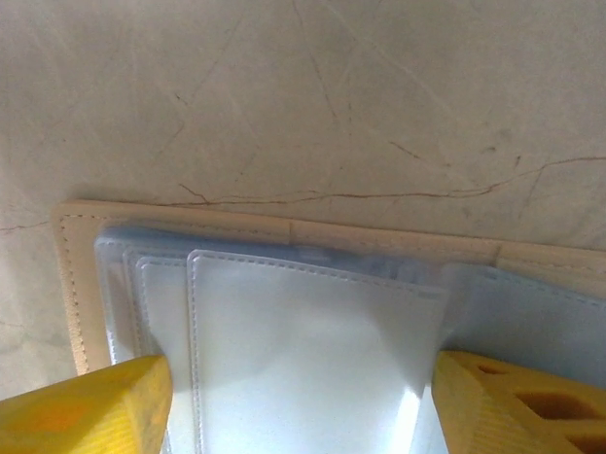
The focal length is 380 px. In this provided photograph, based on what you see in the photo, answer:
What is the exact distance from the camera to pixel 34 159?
0.090 m

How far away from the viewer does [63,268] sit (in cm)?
10.1

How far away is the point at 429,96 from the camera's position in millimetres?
72

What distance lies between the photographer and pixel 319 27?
0.070 meters

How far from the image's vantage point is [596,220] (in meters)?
0.075

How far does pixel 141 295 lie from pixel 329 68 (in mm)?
63

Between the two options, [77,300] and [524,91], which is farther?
[77,300]

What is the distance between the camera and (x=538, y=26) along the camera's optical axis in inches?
2.55

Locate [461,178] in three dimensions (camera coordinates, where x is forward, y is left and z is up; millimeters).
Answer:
(76, -31, 10)

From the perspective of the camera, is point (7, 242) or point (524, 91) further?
point (7, 242)

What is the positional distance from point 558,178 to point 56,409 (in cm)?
10.5

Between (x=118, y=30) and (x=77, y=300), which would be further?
(x=77, y=300)

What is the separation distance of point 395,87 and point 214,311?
0.195 feet

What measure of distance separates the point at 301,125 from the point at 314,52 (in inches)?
0.54

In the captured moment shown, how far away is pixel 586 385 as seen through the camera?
72mm

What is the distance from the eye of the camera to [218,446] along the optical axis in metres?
0.101

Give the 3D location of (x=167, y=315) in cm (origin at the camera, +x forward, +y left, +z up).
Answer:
(8.6, 3.1, -2.0)

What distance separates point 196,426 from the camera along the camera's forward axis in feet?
0.323

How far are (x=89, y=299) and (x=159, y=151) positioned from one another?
50 mm

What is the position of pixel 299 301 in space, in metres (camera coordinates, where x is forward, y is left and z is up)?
(0.082, 0.001, -0.016)

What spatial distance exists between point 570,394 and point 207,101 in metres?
0.089
